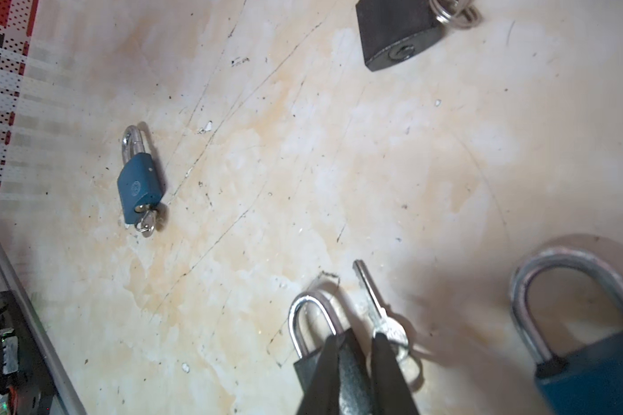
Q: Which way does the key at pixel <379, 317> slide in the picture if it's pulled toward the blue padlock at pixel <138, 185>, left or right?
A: left
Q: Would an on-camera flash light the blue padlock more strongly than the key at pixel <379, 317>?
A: no
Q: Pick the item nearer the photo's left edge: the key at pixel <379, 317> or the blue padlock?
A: the blue padlock
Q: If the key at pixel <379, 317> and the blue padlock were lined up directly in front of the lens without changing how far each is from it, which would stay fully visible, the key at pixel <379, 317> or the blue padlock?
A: the key
